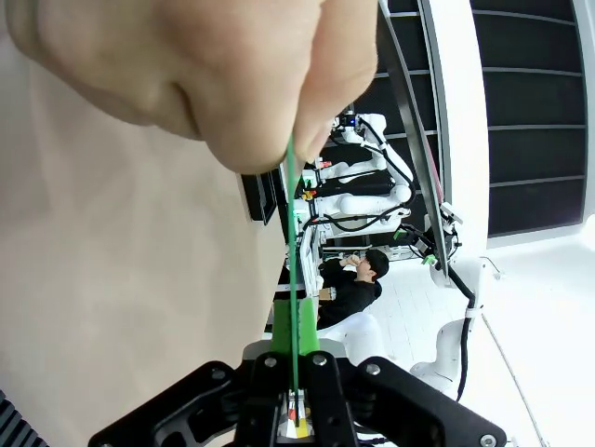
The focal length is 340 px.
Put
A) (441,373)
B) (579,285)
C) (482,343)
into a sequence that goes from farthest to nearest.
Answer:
1. (579,285)
2. (482,343)
3. (441,373)

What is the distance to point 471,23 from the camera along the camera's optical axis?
11.071 feet

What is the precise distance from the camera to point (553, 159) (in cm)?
399.1

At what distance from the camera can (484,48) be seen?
3562mm

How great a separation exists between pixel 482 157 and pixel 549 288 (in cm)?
200.5

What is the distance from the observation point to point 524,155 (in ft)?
13.41

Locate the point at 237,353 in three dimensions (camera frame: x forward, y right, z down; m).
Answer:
(0.515, -0.096, 0.201)

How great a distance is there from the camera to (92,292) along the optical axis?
8.98 inches

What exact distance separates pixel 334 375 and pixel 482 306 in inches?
37.22

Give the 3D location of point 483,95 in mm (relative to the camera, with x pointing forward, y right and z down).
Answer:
(3737, 2461, -1750)

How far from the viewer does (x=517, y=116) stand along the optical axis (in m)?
3.87

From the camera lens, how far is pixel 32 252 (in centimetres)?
17.3

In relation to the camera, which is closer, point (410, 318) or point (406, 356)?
point (406, 356)

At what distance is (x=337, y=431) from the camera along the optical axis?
0.08 m

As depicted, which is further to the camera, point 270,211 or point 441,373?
point 441,373

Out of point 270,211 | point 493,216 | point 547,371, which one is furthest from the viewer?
point 493,216

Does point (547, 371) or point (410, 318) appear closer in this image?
point (547, 371)

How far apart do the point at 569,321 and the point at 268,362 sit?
4485mm

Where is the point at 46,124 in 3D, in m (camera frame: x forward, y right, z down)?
(0.190, -0.183, -0.076)

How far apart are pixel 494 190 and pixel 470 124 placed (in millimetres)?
1148

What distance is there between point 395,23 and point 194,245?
452.2 cm

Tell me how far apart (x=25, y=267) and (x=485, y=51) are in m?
4.96

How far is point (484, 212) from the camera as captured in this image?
171.10 inches
